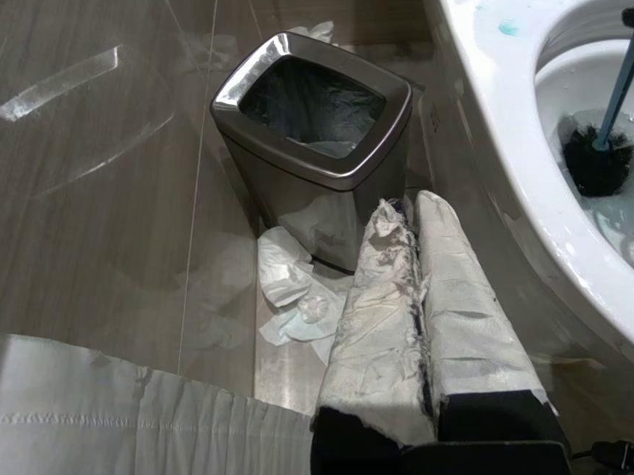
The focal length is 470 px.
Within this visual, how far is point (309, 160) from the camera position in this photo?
0.550 metres

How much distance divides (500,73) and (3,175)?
38.9 centimetres

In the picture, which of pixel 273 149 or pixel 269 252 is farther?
pixel 269 252

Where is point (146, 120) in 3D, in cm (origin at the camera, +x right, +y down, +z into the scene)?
(-15.1, -10.6, 44.4)

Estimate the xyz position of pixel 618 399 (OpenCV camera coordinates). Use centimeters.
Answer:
(43.8, 23.7, 64.0)

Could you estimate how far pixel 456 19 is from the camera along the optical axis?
18.02 inches

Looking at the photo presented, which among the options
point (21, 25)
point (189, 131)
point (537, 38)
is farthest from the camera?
point (189, 131)

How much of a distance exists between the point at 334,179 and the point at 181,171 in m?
0.165

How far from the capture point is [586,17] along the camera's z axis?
0.457m

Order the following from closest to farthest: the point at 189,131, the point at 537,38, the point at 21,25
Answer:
the point at 21,25 < the point at 537,38 < the point at 189,131

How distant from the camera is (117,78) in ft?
1.300

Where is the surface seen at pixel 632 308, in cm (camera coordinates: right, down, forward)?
(22.6, 5.1, 31.4)

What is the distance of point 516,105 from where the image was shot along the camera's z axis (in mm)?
406

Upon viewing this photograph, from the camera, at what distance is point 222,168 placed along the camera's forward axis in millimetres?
678

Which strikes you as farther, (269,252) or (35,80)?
(269,252)

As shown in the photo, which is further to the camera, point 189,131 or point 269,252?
point 269,252

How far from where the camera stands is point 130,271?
1.282ft

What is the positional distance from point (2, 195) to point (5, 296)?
53mm

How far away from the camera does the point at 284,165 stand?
0.566 m

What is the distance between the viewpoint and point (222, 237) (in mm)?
642

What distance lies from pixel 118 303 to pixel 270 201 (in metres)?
0.358

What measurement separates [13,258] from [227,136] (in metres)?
0.364

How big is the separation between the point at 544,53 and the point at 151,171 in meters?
0.400
